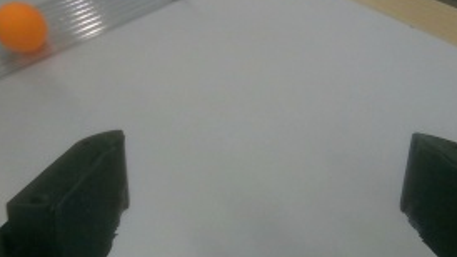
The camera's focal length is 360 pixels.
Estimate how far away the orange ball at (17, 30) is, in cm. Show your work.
Real size ≈ 4.0 cm
Endpoints: (3, 45), (37, 10)
Apparent size = √((37 − 3)² + (45 − 10)²) = 49 px
Depth = focal length × real size ÷ apparent size = 360 × 4.0 ÷ 49 = 29.4 cm
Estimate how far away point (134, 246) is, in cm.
20.0
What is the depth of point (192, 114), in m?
0.264
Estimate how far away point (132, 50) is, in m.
0.316
